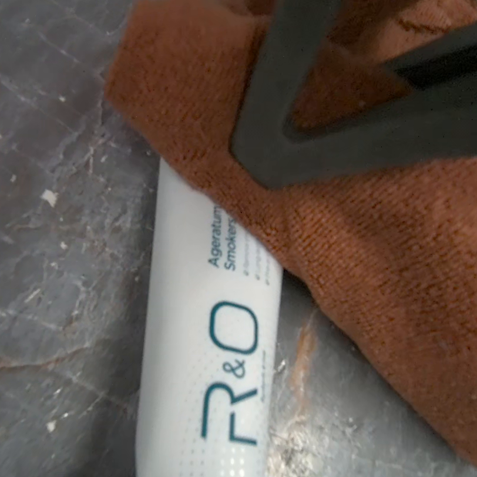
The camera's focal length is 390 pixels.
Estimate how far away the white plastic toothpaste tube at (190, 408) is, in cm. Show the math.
Real span ≈ 2.8 cm
Edge pixels: (139, 404), (267, 416)
Span in the image = √((267 - 139)² + (416 - 404)²) = 129 px
Distance from the camera = focal length × real span / span in the image = 390 × 2.8 / 129 = 8.5 cm
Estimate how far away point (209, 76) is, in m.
0.091
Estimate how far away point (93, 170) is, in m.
0.121
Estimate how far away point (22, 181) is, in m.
0.114
